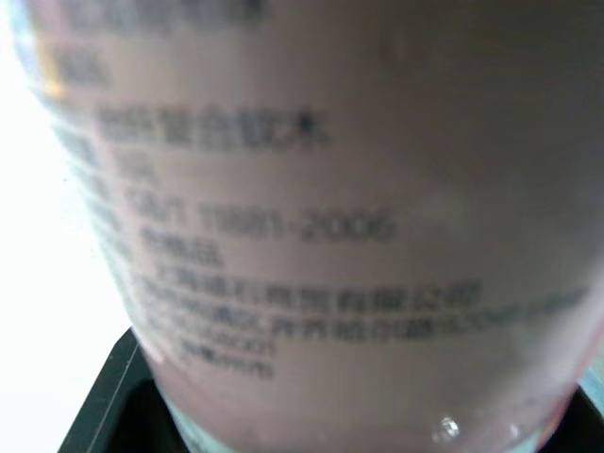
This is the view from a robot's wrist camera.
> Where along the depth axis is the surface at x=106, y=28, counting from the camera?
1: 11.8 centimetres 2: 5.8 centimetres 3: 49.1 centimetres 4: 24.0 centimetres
2
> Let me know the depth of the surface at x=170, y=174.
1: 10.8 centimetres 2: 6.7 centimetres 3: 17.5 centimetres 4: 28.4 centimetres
2
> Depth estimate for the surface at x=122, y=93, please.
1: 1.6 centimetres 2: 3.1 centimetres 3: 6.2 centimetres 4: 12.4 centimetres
3
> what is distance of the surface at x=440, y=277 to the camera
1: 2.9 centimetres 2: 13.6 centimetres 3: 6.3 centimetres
3
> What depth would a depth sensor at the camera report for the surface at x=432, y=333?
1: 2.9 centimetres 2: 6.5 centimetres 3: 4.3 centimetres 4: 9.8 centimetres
2
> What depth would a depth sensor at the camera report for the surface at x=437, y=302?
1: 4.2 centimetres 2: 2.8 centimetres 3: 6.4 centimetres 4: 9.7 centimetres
3
